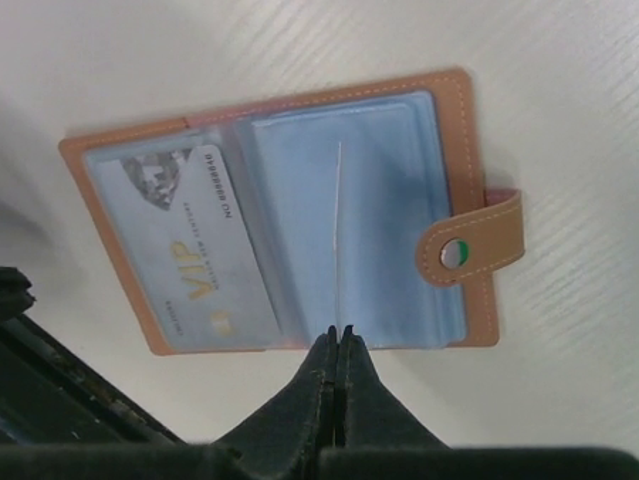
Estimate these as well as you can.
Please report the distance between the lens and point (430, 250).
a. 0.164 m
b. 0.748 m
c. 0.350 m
a
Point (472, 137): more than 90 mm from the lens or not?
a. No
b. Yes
b
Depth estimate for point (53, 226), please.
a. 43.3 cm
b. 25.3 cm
b
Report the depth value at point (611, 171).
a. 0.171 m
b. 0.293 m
a
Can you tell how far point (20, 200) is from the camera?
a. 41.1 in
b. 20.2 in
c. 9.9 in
c
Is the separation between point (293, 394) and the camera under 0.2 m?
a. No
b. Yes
b
